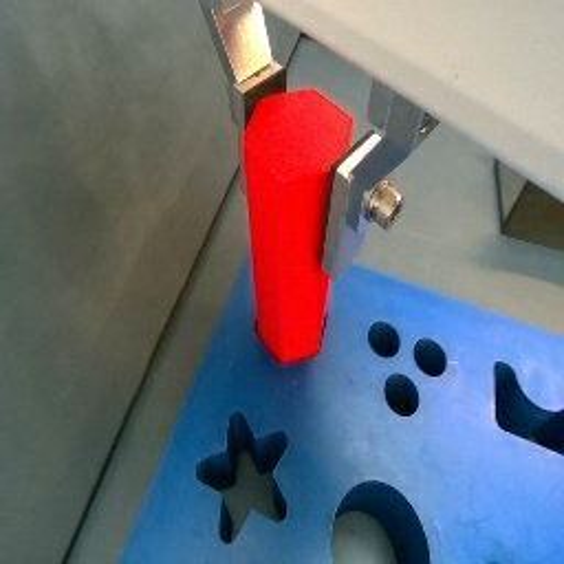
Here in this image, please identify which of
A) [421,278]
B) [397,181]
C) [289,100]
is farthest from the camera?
[397,181]

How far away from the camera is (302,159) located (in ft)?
0.379

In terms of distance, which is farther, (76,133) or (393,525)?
(76,133)

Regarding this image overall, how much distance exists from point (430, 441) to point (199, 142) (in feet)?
0.832

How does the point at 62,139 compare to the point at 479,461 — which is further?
the point at 62,139

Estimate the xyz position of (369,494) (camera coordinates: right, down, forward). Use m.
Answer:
(0.047, 0.078, 0.171)

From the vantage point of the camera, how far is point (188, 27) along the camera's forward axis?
0.319 metres

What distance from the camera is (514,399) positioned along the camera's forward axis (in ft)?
0.617

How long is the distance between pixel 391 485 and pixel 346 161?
118mm

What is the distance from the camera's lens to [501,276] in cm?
28.6

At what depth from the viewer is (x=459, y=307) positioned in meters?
0.205

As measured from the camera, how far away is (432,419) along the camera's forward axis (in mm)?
177

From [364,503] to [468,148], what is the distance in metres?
0.315

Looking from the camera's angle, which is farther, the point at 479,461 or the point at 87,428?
the point at 87,428

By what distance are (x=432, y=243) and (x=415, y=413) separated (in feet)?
0.528

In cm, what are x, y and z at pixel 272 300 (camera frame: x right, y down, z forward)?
(-0.1, 0.6, 15.8)

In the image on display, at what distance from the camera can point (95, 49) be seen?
250mm

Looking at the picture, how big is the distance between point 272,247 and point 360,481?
0.306ft

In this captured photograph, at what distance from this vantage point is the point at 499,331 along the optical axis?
19.7 cm

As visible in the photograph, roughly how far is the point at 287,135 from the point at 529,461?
163 millimetres

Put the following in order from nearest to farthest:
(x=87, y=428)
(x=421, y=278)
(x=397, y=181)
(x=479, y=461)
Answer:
(x=479, y=461) → (x=87, y=428) → (x=421, y=278) → (x=397, y=181)

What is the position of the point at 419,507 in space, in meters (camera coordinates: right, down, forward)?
(0.066, 0.077, 0.157)

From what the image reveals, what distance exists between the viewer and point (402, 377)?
0.619 feet
